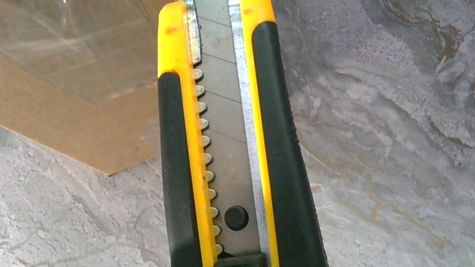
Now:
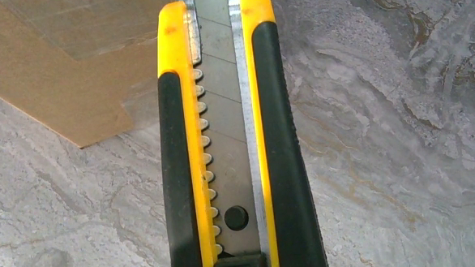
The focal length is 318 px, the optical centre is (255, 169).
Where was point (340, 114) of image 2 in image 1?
[361, 135]
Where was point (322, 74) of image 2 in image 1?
[341, 94]
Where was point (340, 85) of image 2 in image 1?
[361, 105]
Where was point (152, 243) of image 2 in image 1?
hidden
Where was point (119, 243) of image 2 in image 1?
[142, 263]
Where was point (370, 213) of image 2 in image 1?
[394, 237]
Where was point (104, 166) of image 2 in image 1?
[131, 190]
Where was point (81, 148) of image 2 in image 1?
[109, 175]
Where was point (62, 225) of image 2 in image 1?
[92, 245]
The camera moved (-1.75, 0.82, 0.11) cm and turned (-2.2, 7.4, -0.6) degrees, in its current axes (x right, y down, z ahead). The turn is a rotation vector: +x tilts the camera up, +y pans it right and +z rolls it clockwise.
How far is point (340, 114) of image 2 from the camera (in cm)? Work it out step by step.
Match in image 1: (361, 135)
Lens distortion: small
Corrected for the turn = (361, 135) rotated by (2.2, -7.4, 0.6) degrees = (318, 125)
Parallax in x = 318 - 340 = -22 px
Pixels from centre = 318 - 255 = 63 px
Depth = (focal length * move right - pixels from centre * move ahead) / parallax = (318 * (-1.75) - 63 * 0.11) / (-22) = (-556.5 - 6.93) / (-22) = -563.43 / (-22) = 25.6 cm
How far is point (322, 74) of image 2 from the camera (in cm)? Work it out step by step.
Match in image 1: (341, 94)
Lens distortion: small
Corrected for the turn = (341, 94) rotated by (2.2, -7.4, 0.6) degrees = (300, 84)
Parallax in x = 300 - 322 = -22 px
Pixels from centre = 300 - 255 = 45 px
Depth = (focal length * move right - pixels from centre * move ahead) / parallax = (318 * (-1.75) - 45 * 0.11) / (-22) = (-556.5 - 4.95) / (-22) = -561.45 / (-22) = 25.5 cm
